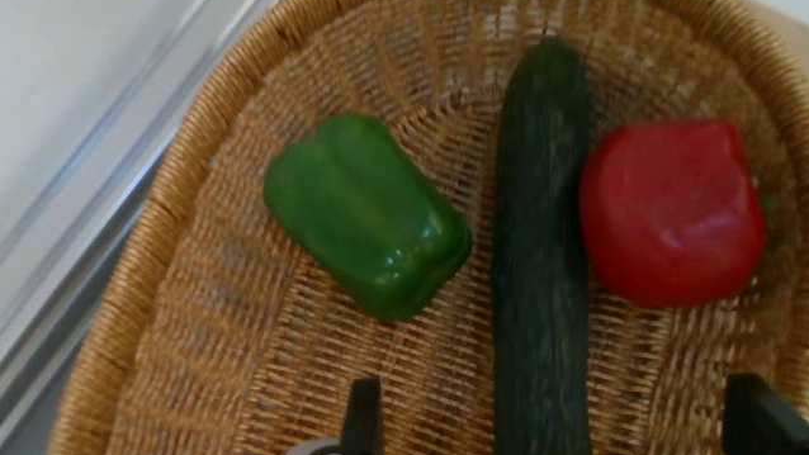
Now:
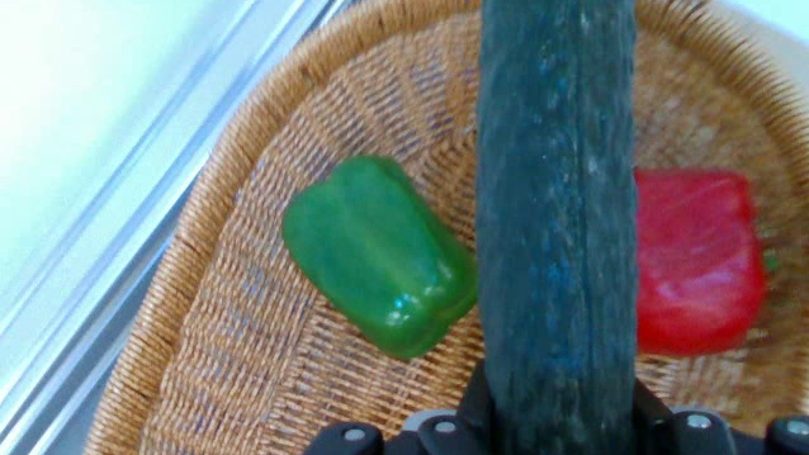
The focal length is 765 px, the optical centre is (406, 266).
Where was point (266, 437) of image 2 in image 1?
[248, 411]
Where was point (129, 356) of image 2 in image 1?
[103, 324]
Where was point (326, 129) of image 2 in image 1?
[302, 95]
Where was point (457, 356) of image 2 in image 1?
[445, 319]
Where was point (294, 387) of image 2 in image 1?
[276, 358]
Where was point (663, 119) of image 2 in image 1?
[640, 79]
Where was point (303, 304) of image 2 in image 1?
[282, 274]
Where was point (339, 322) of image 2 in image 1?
[320, 290]
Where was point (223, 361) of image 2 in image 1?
[200, 333]
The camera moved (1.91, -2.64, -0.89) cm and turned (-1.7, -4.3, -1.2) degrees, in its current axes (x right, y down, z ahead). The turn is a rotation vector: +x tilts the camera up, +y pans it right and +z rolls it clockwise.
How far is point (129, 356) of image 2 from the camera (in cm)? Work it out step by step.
Match in image 1: (103, 324)
Lens distortion: small
Without the rotation = (103, 324) rotated by (1.7, 4.3, 1.2) degrees = (167, 294)
Shift in y = 294 − 356 = -62 px
Pixels from centre = 294 − 266 = 28 px
Depth = (focal length × move down − pixels from centre × move ahead) ÷ shift = (765 × (-2.64) − 28 × (-0.89)) ÷ (-62) = (-2019.6 − (-24.92)) ÷ (-62) = -1994.68 ÷ (-62) = 32.2 cm
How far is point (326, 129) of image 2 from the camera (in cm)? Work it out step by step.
Match in image 1: (302, 95)
Lens distortion: small
Without the rotation = (302, 95) rotated by (1.7, 4.3, 1.2) degrees = (363, 71)
Shift in y = 71 − 129 = -58 px
Pixels from centre = 71 − 266 = -195 px
Depth = (focal length × move down − pixels from centre × move ahead) ÷ shift = (765 × (-2.64) − (-195) × (-0.89)) ÷ (-58) = (-2019.6 − 173.55) ÷ (-58) = -2193.15 ÷ (-58) = 37.8 cm
